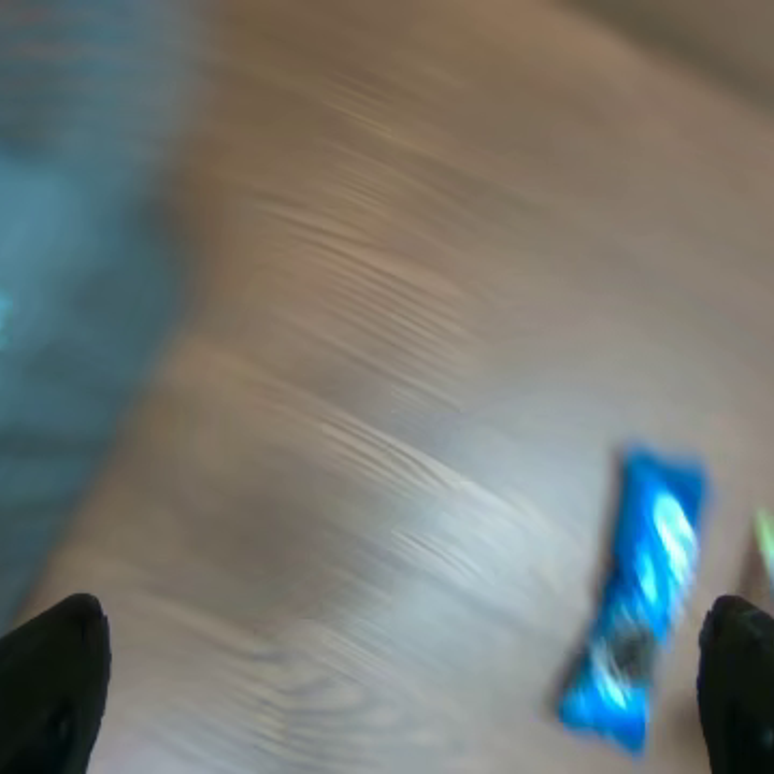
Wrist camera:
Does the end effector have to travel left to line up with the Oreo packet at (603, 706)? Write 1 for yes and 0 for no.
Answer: 0
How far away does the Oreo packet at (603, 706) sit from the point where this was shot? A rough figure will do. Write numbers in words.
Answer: Forty-six centimetres
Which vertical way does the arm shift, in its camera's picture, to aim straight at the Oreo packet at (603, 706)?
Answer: Down
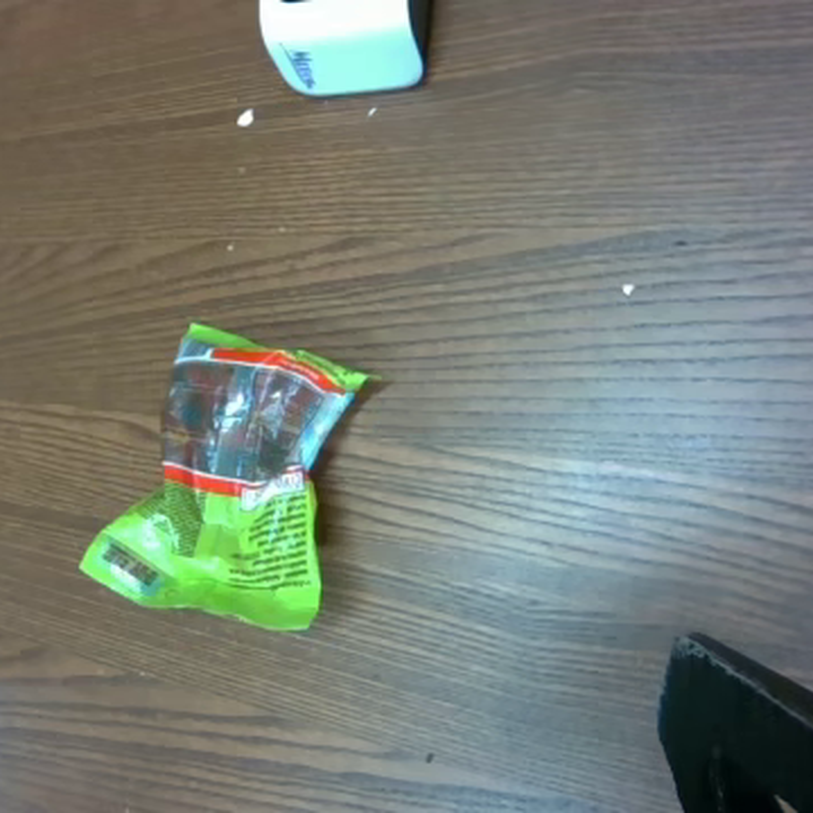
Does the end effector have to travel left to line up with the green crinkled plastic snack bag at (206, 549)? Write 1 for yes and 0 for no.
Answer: 1
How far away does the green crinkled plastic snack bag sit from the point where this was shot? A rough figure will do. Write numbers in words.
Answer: Forty centimetres
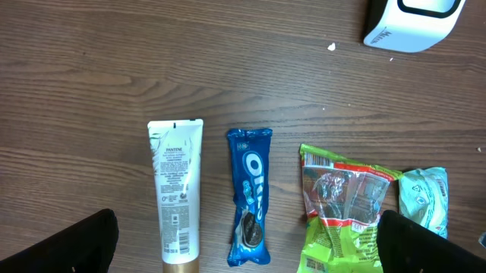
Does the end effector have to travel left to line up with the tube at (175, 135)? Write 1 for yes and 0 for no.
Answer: 1
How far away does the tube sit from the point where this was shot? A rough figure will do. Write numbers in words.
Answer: Thirty-four centimetres
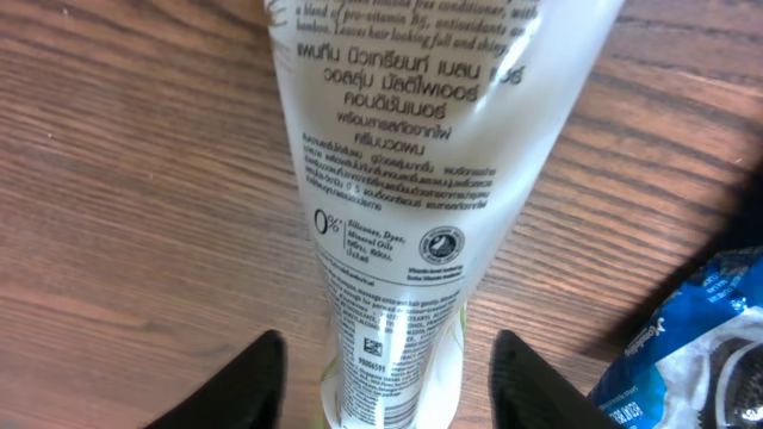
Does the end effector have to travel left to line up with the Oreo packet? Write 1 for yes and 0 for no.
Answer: 0
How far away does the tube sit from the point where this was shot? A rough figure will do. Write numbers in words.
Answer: Five centimetres
